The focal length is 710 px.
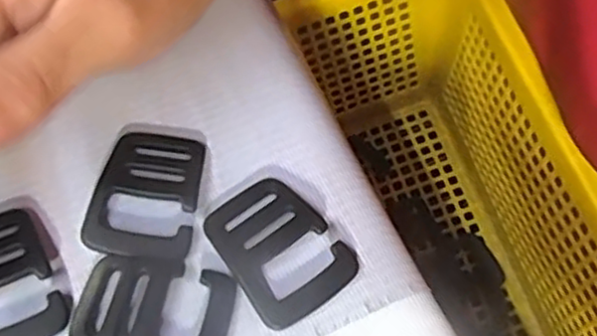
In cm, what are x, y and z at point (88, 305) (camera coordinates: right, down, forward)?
(-5.9, 3.9, 19.6)

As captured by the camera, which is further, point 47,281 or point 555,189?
point 555,189

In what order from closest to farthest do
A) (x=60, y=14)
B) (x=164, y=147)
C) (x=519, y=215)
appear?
1. (x=60, y=14)
2. (x=164, y=147)
3. (x=519, y=215)

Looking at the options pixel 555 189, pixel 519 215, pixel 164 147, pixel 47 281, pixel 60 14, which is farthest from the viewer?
pixel 519 215

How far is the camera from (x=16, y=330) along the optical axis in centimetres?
19.3

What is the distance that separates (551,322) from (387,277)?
0.620ft

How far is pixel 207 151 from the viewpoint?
228 millimetres

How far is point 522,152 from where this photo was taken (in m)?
0.336

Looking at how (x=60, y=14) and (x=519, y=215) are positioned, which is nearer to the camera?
(x=60, y=14)

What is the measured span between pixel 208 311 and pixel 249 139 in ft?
0.199

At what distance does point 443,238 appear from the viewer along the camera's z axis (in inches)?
15.80

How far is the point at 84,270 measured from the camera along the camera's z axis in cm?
20.7

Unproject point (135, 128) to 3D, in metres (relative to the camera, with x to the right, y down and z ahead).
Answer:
(-0.054, -0.013, 0.231)

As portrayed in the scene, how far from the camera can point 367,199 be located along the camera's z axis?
8.86 inches

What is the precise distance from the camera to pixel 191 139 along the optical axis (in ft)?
0.755

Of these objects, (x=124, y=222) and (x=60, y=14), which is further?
(x=124, y=222)

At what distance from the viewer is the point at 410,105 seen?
43.2cm

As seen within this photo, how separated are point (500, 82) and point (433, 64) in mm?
71

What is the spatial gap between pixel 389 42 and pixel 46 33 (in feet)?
0.822

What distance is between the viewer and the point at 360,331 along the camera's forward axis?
0.663 feet

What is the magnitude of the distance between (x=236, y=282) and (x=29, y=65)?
0.273 ft

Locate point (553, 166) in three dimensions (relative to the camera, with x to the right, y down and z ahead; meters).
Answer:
(0.113, -0.001, 0.316)
